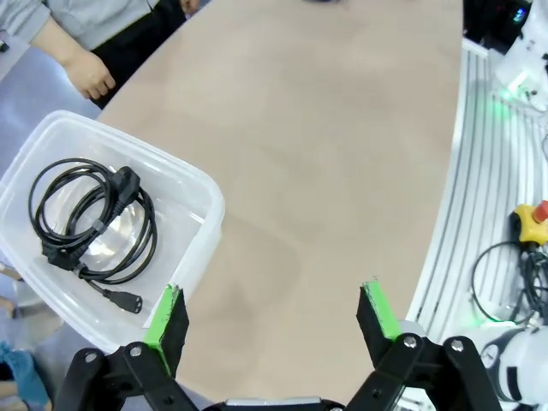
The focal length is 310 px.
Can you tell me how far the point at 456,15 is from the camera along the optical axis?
23.99 inches

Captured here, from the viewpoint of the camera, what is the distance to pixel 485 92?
2.265 ft

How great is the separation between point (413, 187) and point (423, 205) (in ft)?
0.104

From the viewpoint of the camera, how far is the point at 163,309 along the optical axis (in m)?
0.116

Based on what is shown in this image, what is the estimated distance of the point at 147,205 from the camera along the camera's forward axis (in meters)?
0.387

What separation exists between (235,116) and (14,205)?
38.1cm

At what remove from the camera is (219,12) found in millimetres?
597

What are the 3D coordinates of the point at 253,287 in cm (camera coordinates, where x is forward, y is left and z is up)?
(38.2, 2.5, -9.5)

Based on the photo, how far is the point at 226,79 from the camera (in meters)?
0.512

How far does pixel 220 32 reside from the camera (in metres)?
0.566

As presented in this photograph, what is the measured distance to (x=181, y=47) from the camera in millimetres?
553

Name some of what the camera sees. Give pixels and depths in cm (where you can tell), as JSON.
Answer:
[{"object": "red emergency button", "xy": [533, 221], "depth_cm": 48.4}, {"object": "clear plastic bin", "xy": [193, 248]}]

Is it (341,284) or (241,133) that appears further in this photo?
(241,133)

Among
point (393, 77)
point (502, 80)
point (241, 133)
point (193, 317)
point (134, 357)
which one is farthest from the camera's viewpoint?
point (502, 80)

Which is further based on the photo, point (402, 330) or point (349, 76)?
point (349, 76)

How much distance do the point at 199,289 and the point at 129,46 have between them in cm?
62.9

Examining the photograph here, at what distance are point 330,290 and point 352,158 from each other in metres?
0.195

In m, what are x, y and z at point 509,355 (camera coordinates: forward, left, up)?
(0.312, -0.331, -0.203)
